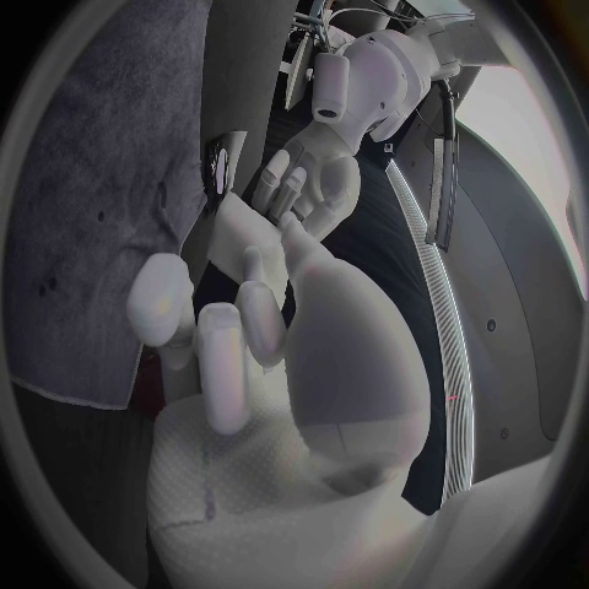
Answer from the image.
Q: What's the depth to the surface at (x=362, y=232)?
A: 45.0 inches
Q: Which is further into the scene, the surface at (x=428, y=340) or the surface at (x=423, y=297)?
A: the surface at (x=423, y=297)
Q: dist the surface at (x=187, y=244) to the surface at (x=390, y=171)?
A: 103.5 inches
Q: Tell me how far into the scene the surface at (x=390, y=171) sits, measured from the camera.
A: 72.7 inches
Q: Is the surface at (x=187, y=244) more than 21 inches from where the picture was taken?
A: no
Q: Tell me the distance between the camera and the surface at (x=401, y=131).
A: 62.7 inches
